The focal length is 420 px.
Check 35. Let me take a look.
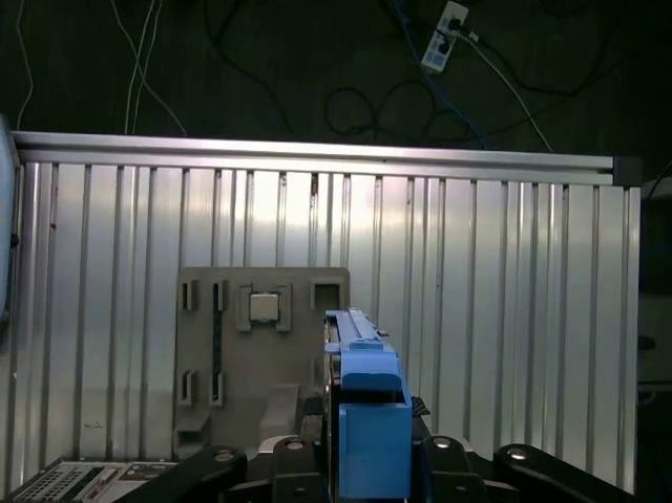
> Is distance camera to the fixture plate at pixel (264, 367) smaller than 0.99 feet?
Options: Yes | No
No
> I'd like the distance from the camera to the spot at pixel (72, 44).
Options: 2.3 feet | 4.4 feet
4.4 feet
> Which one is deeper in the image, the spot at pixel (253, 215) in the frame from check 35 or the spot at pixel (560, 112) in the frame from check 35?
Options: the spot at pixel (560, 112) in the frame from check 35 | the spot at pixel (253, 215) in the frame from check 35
the spot at pixel (560, 112) in the frame from check 35
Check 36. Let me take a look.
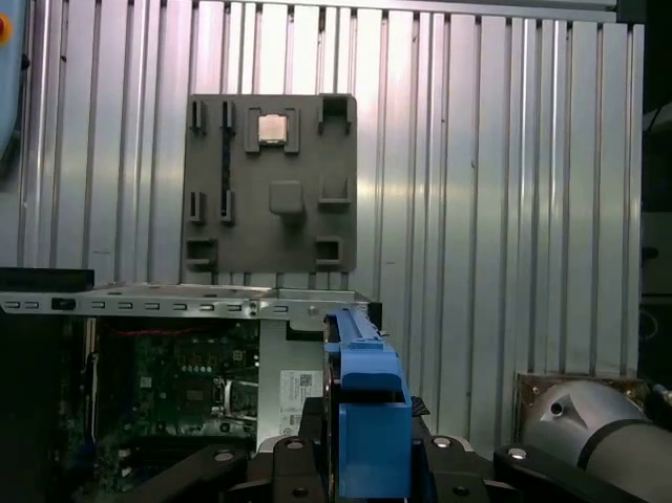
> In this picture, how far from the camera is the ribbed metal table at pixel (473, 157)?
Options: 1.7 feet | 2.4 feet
1.7 feet
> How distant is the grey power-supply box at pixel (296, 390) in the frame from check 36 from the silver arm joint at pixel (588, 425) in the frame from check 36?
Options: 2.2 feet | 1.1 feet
1.1 feet
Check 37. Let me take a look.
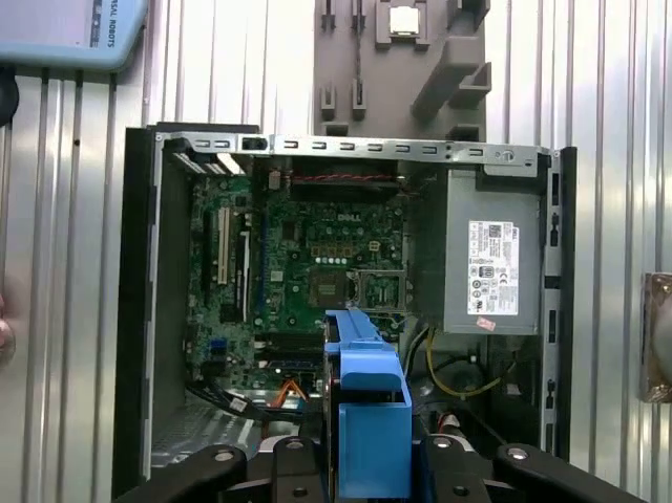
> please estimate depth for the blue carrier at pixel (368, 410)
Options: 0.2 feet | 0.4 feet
0.4 feet
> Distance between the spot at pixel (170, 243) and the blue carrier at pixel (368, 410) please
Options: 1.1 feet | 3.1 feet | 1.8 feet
1.1 feet
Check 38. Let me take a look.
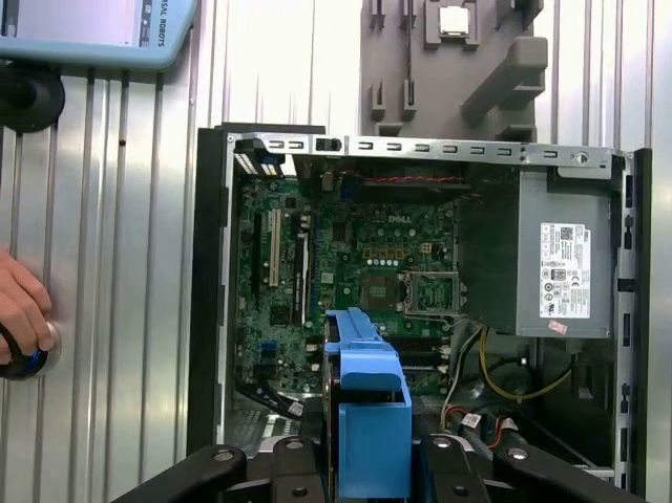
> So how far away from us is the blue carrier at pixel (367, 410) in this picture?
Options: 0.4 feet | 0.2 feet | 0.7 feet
0.4 feet
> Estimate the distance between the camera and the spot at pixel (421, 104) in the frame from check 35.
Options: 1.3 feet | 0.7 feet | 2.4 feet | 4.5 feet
4.5 feet
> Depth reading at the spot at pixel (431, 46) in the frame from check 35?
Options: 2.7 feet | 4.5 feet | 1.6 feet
4.5 feet
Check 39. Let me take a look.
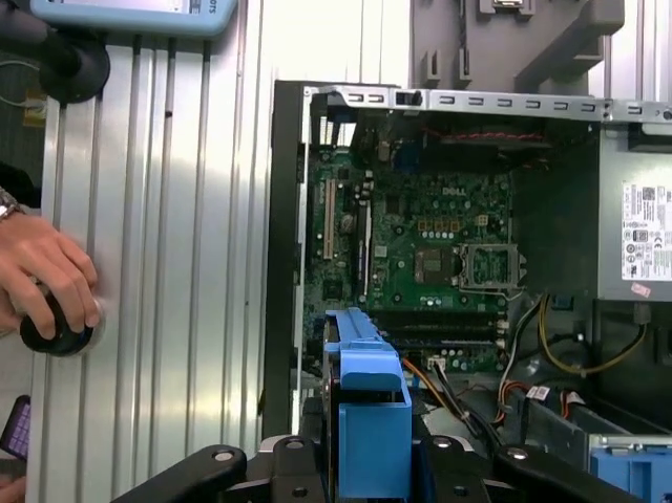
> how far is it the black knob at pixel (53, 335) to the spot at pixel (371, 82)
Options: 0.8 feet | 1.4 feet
1.4 feet
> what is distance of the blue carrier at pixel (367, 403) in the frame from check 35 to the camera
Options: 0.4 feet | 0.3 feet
0.4 feet
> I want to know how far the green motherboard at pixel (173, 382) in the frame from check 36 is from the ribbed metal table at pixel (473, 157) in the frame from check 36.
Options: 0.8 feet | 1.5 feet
1.5 feet
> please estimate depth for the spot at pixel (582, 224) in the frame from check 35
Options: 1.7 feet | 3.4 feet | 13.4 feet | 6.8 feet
1.7 feet
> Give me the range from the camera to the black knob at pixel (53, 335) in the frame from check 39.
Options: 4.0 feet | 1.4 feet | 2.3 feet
1.4 feet
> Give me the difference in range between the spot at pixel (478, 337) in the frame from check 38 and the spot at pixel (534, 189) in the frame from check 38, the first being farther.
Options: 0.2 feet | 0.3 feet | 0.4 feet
0.4 feet
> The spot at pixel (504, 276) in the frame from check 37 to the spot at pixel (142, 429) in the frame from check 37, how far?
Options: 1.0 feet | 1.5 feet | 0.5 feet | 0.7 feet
1.0 feet
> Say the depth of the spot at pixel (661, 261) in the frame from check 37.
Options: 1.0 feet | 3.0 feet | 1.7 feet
1.7 feet
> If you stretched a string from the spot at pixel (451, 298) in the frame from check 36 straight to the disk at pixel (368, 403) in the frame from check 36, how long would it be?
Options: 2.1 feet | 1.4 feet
1.4 feet
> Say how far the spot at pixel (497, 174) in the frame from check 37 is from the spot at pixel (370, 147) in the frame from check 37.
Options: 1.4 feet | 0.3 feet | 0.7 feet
0.3 feet
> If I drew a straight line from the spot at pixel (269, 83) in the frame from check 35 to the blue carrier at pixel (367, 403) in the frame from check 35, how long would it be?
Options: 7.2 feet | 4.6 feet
4.6 feet
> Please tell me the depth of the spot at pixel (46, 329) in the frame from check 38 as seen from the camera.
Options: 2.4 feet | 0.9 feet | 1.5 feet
1.5 feet
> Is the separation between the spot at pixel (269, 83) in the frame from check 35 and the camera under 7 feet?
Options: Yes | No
Yes
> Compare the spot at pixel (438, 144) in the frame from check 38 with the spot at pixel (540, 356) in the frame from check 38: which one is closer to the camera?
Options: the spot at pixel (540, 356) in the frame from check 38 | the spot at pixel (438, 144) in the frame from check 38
the spot at pixel (438, 144) in the frame from check 38
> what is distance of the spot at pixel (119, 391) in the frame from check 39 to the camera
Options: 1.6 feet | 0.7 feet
1.6 feet
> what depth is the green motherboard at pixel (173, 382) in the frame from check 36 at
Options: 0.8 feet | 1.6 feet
1.6 feet
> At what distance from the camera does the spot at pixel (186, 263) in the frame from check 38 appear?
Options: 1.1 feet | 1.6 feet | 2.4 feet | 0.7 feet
1.6 feet
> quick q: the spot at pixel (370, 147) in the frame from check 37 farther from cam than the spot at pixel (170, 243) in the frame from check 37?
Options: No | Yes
No
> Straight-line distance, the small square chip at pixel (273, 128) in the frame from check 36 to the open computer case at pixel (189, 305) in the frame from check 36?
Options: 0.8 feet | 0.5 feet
0.8 feet
